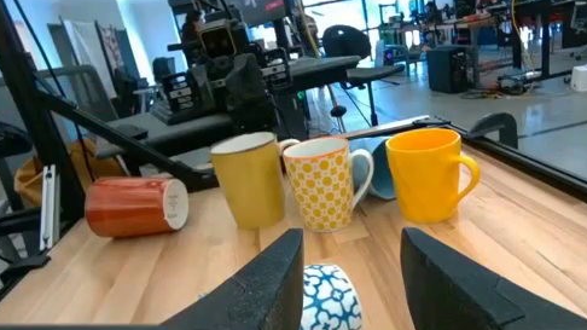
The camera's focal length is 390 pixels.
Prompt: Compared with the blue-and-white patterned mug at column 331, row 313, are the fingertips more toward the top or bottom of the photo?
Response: The fingertips are nearer the top of the photo than the blue-and-white patterned mug at column 331, row 313.

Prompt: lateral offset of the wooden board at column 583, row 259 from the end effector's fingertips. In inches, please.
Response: About 9.4 in to the right.

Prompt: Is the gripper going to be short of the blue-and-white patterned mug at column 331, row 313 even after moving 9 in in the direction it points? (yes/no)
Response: No.

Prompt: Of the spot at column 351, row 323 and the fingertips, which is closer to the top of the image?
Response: The fingertips are nearer the top of the image than the spot at column 351, row 323.

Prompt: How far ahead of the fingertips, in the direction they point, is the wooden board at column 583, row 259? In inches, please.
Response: Roughly 8.7 in.

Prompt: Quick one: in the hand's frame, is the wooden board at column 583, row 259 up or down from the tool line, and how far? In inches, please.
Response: The up/down offset of the wooden board at column 583, row 259 from the tool axis, in the gripper's own frame, is 5.8 in down.

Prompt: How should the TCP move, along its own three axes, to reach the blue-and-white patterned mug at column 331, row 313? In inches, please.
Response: The gripper should go 0.1 in to the left, 5.2 in down and 5.1 in forward.

